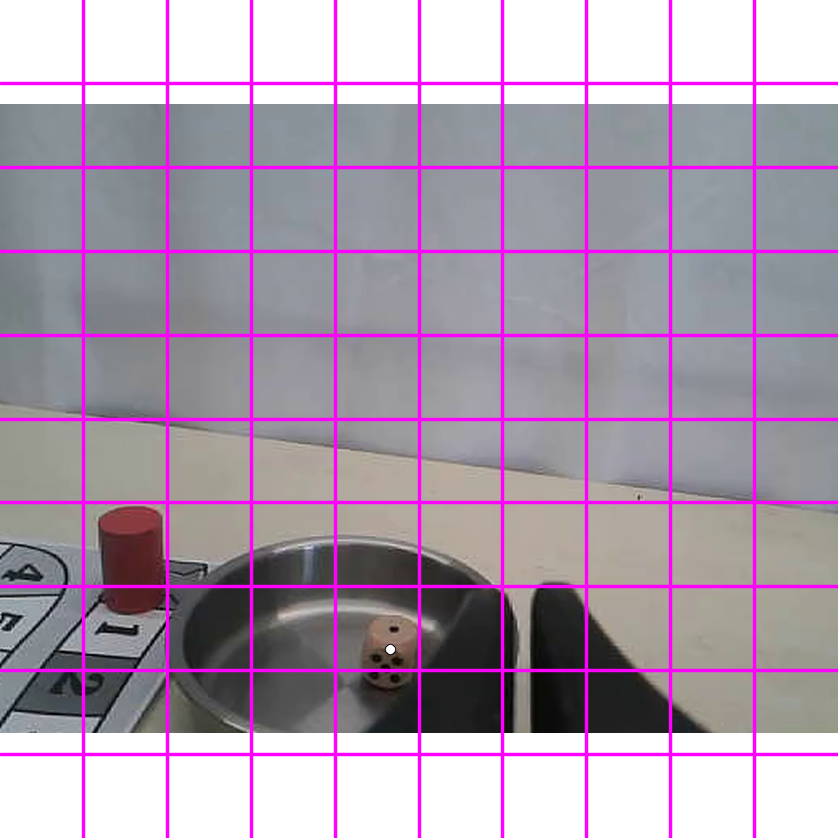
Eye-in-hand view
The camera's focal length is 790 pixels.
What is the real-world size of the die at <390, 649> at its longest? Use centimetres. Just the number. 4.0
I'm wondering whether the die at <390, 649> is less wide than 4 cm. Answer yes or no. yes
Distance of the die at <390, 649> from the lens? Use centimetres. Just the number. 42.6
